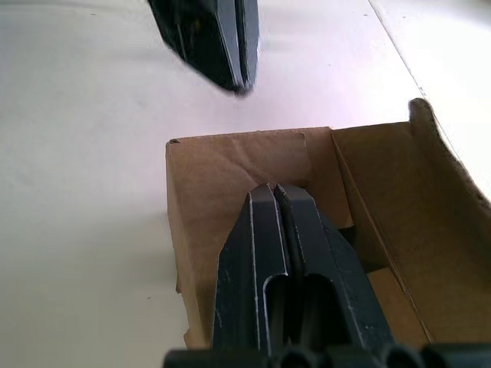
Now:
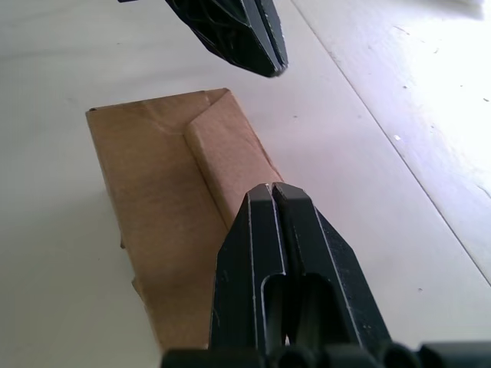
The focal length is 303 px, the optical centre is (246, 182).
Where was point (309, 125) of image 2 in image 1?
hidden
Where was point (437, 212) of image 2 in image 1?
out of view
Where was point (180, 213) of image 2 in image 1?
hidden
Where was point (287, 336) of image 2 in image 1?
on the gripper
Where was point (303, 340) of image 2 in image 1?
on the gripper
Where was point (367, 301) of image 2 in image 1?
on the gripper
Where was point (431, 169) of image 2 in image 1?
out of view
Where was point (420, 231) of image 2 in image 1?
out of view
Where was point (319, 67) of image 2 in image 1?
[406, 97]
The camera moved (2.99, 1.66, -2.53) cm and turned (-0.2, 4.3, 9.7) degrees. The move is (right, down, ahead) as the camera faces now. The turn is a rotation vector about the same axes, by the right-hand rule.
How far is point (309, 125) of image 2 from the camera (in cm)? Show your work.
In image 1: hidden, so can't triangulate
Estimated depth ≈ 23.0 cm
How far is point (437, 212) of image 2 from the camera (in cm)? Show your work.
In image 1: out of view, so can't triangulate
Estimated depth ≈ 20.6 cm
